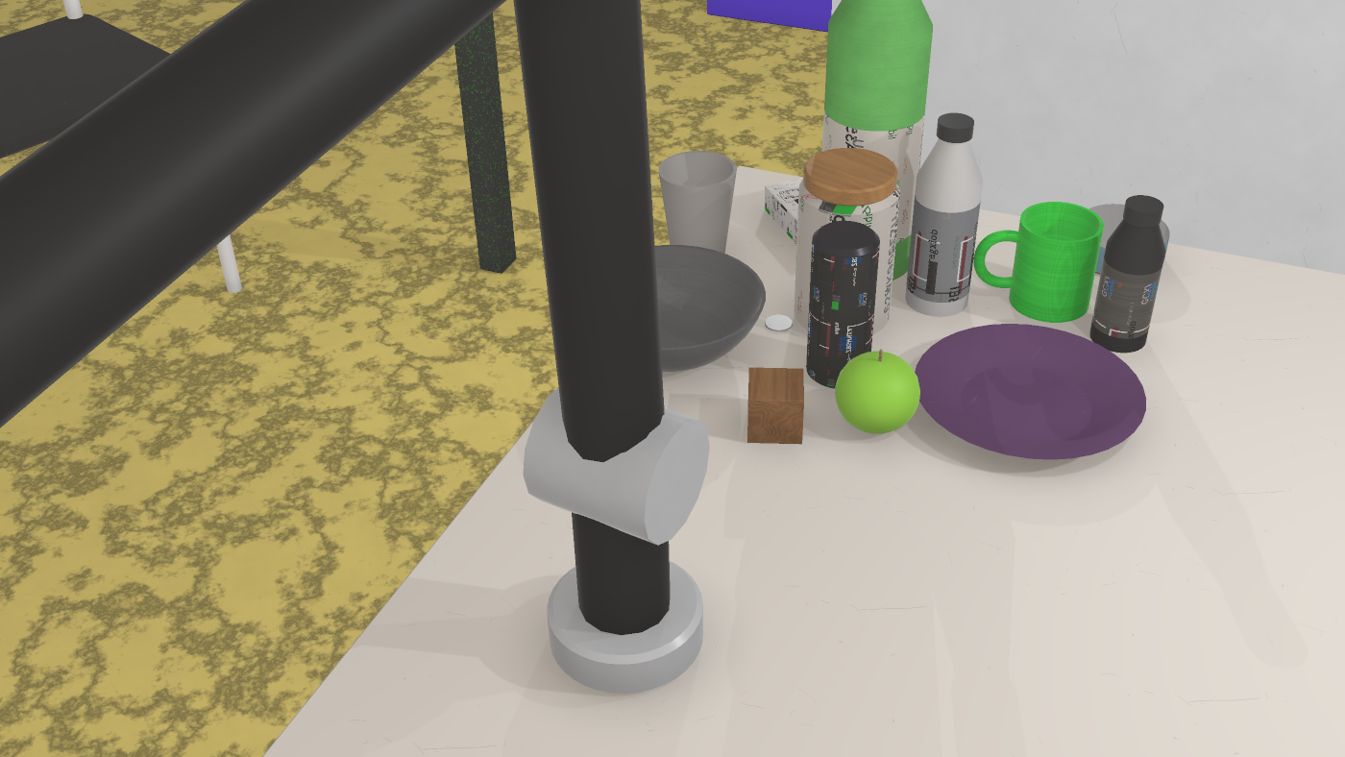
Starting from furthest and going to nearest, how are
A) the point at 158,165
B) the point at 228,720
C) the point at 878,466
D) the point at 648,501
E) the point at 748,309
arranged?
the point at 228,720 > the point at 748,309 > the point at 878,466 > the point at 648,501 > the point at 158,165

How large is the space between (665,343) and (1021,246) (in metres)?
0.321

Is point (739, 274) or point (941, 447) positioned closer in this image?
point (941, 447)

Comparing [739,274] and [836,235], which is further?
[739,274]

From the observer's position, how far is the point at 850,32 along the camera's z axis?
46.61 inches

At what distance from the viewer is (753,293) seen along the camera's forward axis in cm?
122.8

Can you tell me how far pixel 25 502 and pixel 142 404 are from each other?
0.280 m

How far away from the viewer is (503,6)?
12.985 feet

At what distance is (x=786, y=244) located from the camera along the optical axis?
4.503ft

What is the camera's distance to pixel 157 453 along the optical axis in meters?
2.392

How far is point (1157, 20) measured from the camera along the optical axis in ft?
5.235

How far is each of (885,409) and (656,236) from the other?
1875mm

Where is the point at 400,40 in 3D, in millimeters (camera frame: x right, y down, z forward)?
(-103, -128, 542)

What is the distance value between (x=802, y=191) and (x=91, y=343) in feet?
2.603

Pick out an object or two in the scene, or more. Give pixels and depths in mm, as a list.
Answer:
- block (775, 405): 1105 mm
- bottle (1130, 278): 1175 mm

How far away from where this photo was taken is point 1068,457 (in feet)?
3.530

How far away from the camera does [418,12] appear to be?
0.547m

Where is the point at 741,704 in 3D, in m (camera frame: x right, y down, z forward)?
(0.044, 0.209, 0.915)
